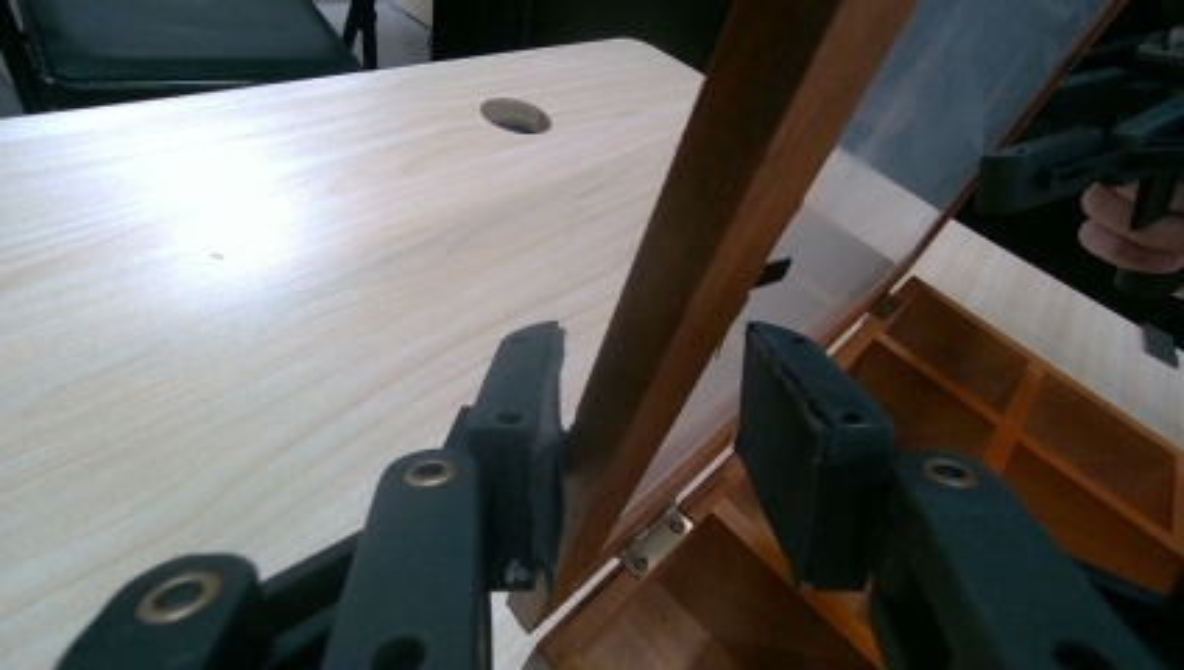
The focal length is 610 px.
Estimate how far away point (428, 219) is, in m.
0.31
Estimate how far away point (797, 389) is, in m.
0.08
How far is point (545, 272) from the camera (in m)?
0.31
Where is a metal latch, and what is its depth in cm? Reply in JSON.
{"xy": [660, 537], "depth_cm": 16.2}
